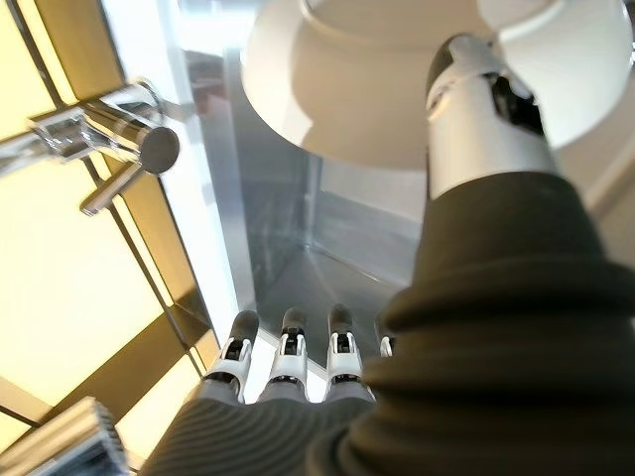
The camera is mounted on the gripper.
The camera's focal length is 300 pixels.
Which one is closer to the lens, the surface at [62, 45] or the surface at [28, 157], in this image?
the surface at [28, 157]
Any idea how far the surface at [28, 157] is from the surface at [65, 149]?
2.5cm
Roughly how far is the surface at [30, 33] from the surface at [62, 45] in the actual scene?
2.6cm
Less than 20cm between the lens and the surface at [31, 110]? Reply YES or NO.
NO
Quick one: depth of the surface at [126, 116]?
24.8cm
the depth at the surface at [30, 33]?
26.2cm
